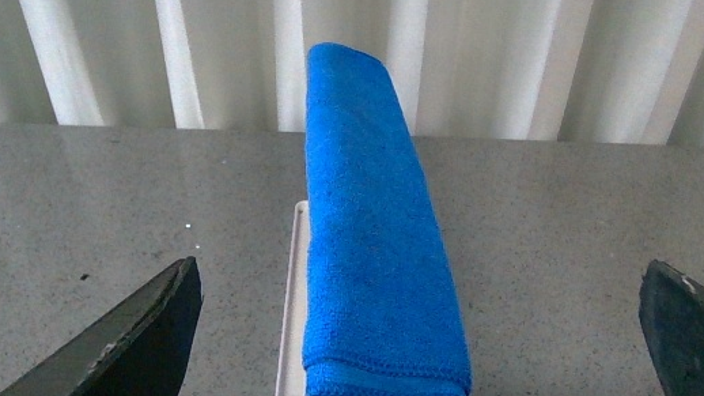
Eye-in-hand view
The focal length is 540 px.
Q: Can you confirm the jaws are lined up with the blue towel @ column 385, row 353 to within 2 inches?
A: No.
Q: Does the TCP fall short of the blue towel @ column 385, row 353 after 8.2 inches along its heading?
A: No.
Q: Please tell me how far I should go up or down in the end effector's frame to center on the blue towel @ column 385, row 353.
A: Down 5.1 inches.
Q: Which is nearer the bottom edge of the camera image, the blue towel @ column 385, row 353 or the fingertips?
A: The blue towel @ column 385, row 353.
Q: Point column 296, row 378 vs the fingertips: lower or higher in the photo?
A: Lower.
